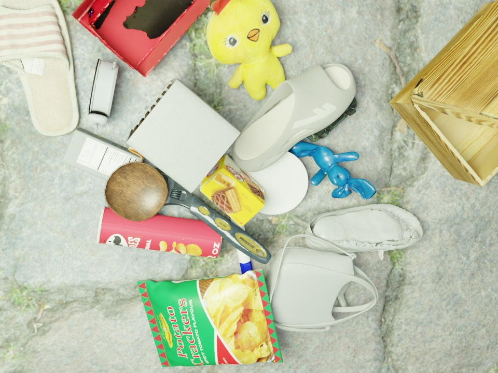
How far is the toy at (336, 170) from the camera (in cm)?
91.4
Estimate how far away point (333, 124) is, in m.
0.88
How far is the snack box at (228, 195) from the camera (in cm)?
87.2
